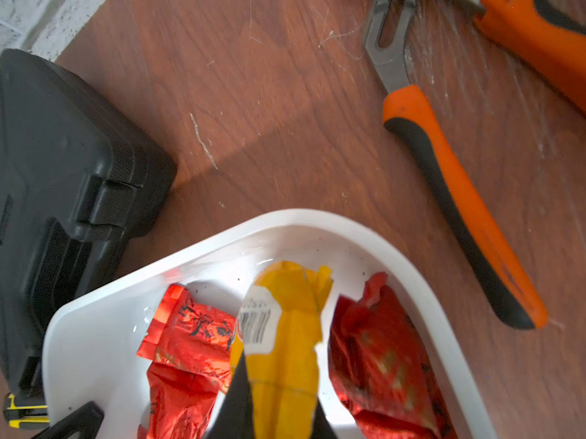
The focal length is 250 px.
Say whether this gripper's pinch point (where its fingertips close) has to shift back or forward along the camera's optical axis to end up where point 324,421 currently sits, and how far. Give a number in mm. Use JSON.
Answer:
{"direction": "back", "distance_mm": 28}

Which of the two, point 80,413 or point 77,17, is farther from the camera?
point 77,17

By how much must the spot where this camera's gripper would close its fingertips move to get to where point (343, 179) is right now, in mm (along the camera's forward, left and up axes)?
(51, -36, 71)

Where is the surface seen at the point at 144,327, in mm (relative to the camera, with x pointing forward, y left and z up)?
(197, 124, -84)

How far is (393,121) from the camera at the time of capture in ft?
0.406

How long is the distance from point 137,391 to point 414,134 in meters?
0.257

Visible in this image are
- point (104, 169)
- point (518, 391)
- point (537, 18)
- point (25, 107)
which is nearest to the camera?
point (537, 18)

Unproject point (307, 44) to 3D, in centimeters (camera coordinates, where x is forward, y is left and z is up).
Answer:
(15.2, -0.8, 10.1)

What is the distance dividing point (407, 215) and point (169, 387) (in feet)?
0.608

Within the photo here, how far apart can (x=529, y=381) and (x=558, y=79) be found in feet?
0.394

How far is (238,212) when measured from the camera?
17.3cm

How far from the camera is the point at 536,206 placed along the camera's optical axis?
11.8 centimetres

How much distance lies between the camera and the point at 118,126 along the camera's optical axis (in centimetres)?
17.4

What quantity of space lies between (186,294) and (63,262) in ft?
0.335

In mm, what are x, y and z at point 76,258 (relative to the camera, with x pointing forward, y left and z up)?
(182, 173, -29)

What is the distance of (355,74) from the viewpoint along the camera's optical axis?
142mm

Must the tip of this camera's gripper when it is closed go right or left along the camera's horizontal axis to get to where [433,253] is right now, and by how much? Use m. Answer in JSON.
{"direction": "right", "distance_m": 0.078}

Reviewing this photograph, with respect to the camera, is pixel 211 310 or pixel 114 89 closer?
pixel 211 310

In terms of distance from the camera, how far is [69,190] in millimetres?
151

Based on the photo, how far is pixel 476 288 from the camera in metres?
0.126

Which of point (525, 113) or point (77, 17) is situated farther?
point (77, 17)

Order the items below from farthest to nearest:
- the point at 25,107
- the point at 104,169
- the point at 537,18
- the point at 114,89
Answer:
1. the point at 114,89
2. the point at 25,107
3. the point at 104,169
4. the point at 537,18

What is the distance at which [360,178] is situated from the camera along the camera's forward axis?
0.470 feet

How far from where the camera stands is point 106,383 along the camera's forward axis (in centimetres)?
17.6

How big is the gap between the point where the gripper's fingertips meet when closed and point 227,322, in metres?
0.078

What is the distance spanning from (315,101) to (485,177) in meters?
0.095

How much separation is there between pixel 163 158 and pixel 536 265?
0.222 m
